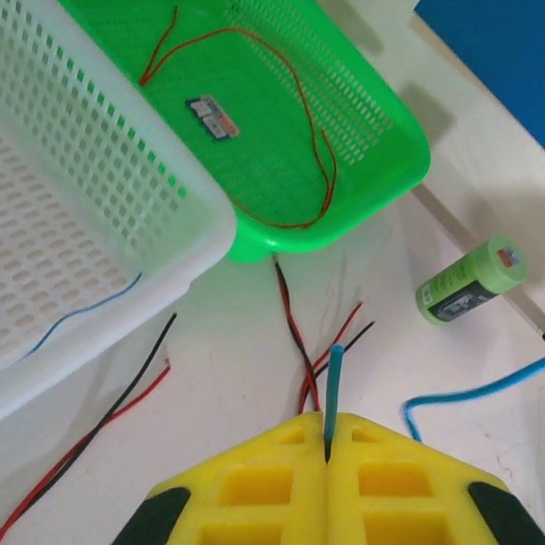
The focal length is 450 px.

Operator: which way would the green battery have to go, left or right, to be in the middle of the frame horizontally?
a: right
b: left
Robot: b
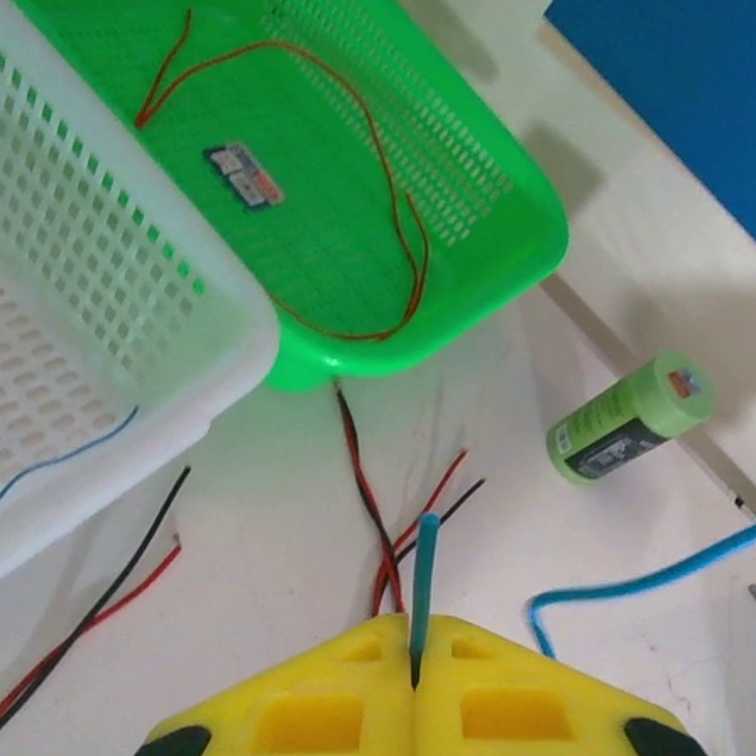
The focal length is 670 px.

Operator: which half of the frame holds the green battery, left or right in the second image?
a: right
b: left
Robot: a
